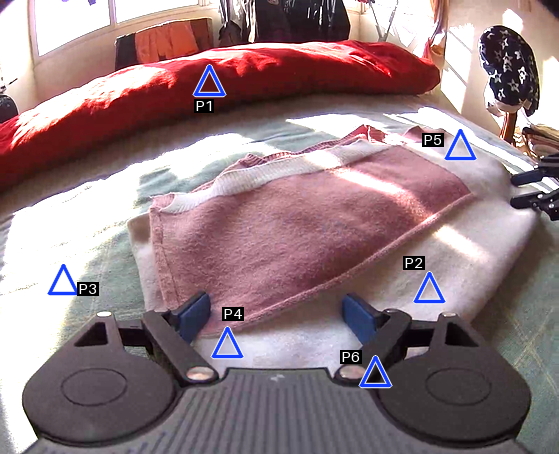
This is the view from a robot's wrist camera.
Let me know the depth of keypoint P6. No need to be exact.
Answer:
I'd estimate 6cm.
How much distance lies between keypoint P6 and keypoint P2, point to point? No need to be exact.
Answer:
Roughly 13cm in a straight line.
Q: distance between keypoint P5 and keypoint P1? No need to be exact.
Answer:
I get 50cm.
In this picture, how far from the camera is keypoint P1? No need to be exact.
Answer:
Approximately 47cm.
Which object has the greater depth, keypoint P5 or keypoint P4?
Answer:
That would be keypoint P5.
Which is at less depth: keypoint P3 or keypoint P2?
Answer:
Keypoint P2, by the look of it.
